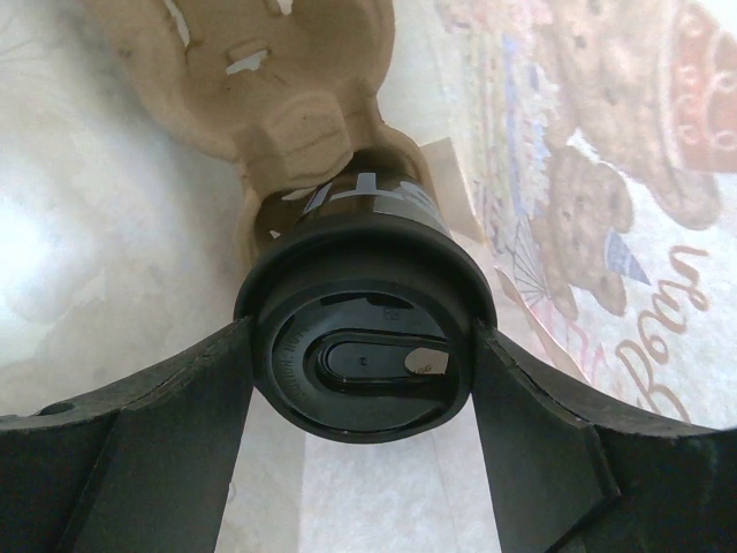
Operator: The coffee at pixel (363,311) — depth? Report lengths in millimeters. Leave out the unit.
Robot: 132
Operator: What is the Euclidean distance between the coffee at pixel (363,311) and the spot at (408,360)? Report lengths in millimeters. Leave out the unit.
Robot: 24
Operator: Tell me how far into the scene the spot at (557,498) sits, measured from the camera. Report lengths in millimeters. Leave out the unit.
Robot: 75
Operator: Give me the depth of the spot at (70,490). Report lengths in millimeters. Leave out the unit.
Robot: 61
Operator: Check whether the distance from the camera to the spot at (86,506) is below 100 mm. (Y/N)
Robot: Y
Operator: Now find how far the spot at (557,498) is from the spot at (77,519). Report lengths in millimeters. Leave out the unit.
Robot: 74
